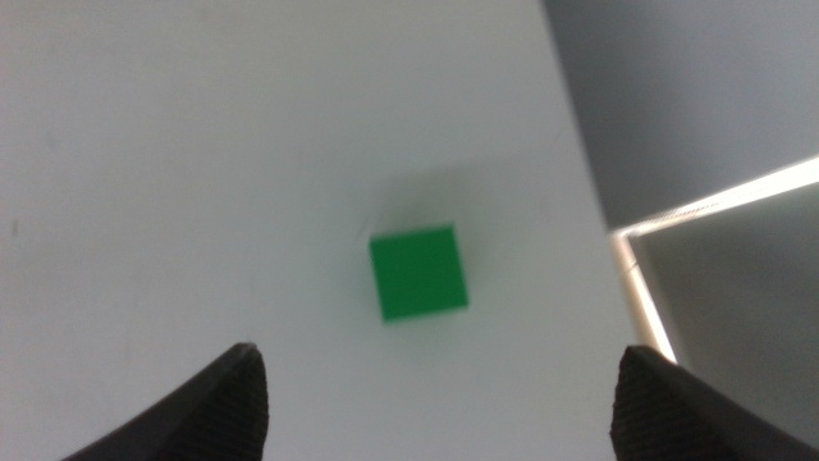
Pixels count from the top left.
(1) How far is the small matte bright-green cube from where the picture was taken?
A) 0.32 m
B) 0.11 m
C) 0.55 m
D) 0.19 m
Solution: A
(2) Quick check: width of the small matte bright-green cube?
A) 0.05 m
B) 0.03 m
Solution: A
